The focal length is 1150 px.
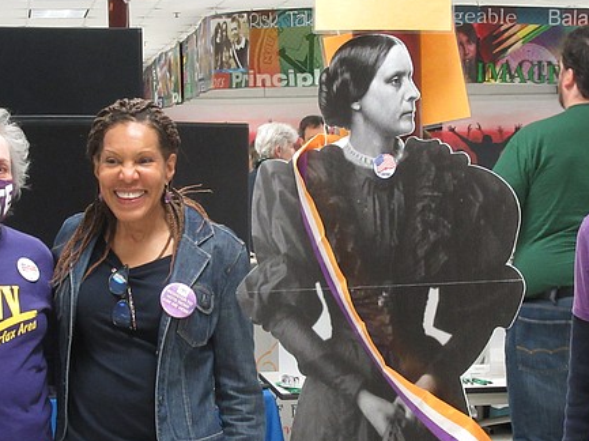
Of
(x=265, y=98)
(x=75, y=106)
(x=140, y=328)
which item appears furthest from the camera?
(x=265, y=98)

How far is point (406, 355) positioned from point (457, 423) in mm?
189

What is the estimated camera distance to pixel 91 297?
229 centimetres

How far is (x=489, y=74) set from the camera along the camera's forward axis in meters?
10.7

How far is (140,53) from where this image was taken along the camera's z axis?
12.2 feet

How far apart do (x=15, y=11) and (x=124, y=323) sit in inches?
458

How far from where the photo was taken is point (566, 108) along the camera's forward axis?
10.5ft

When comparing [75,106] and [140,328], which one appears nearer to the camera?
[140,328]

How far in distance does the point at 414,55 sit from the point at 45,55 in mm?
1604

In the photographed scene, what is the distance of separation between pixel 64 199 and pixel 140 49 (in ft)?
1.87

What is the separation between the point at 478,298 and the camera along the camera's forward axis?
245 cm

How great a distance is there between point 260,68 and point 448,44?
8.40 m

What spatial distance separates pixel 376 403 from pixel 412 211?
1.38 ft

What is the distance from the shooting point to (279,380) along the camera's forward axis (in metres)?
4.39

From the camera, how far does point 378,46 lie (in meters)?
2.44

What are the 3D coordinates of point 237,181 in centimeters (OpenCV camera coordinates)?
(-17, -12, 353)

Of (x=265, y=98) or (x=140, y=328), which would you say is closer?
(x=140, y=328)

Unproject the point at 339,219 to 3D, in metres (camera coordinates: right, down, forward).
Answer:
(0.10, 0.00, 2.45)

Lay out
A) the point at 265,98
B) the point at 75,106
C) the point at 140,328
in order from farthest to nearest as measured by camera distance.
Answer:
the point at 265,98 > the point at 75,106 > the point at 140,328

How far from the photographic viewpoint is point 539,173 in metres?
3.11

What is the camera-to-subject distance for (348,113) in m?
2.46

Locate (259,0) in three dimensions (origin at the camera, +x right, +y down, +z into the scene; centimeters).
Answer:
(-38, -236, 1249)

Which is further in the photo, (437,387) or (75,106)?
(75,106)
